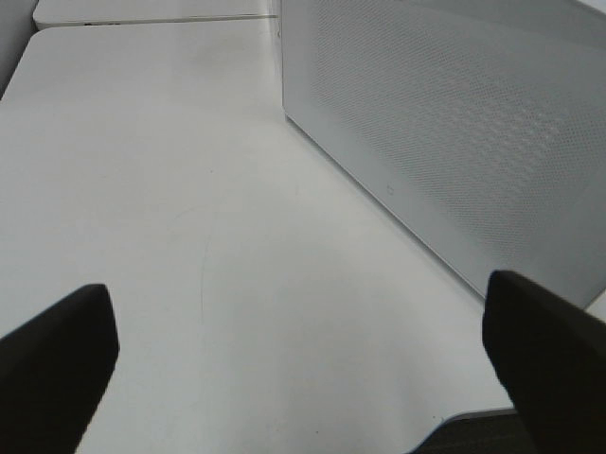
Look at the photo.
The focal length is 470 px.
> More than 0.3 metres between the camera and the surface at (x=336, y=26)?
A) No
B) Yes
B) Yes
